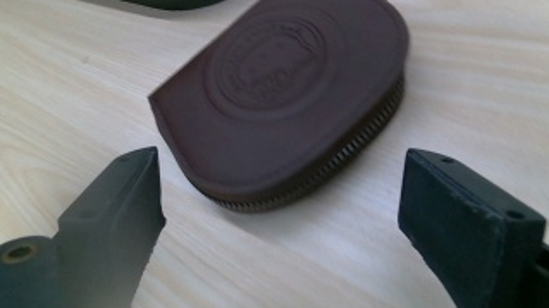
Relative to the camera, the brown pouch sits at a depth of 14.8 centimeters.
Width-wise, the brown pouch comes in at 10.6 centimeters.
